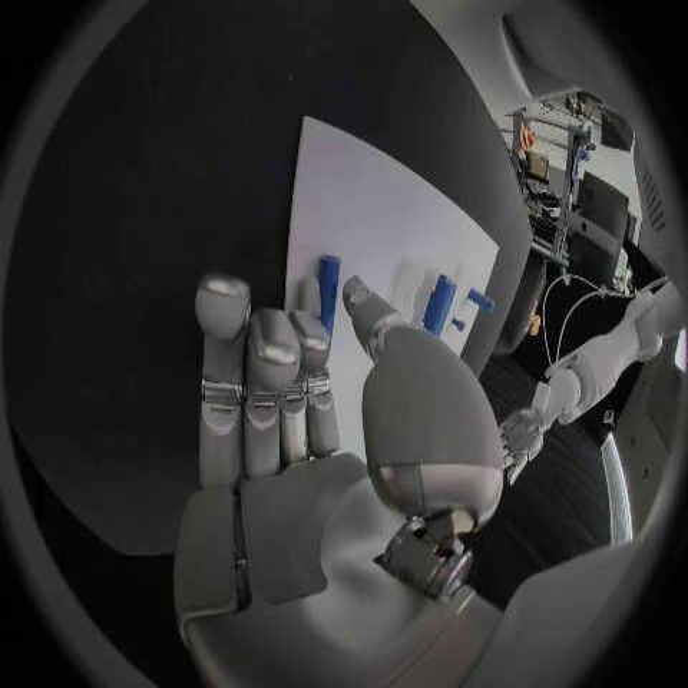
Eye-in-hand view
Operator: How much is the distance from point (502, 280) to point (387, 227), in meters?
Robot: approximately 0.433 meters
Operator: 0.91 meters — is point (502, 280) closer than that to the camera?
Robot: yes
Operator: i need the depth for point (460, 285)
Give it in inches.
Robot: approximately 9.4 inches
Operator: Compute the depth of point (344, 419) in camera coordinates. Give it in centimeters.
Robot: approximately 23.2 centimeters
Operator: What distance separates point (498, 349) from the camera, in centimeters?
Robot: approximately 107.0 centimeters
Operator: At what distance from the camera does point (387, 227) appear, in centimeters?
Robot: approximately 14.6 centimeters
